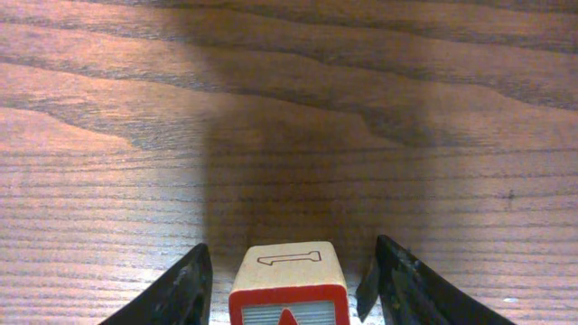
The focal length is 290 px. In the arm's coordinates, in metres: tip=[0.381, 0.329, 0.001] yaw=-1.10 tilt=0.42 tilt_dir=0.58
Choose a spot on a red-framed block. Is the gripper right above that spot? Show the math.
Red-framed block: pixel (289, 276)
Spot straight below the gripper: (285, 268)
Offset right in the image ≈ 0.002 m
Offset up in the image ≈ 0.006 m (as if seen from straight overhead; perspective puts the point's pixel below the landing spot)
Image right, in the arm's axes = (cos(yaw), sin(yaw)) = (cos(-1.10), sin(-1.10)) = (0.454, -0.891)
Image up, in the arm's axes = (-sin(yaw), cos(yaw)) = (0.891, 0.454)
Move = offset right × image right + offset up × image up = 0.002 × (0.454, -0.891) + 0.006 × (0.891, 0.454) = (0.006, 0.001) m
New position = tip + move = (0.381, 0.329) + (0.006, 0.001) = (0.387, 0.330) m
Length of the move = √(0.006² + 0.001²) = 0.006 m
Lined up (within 0.02 m)? 0.006 < 0.02, so yes
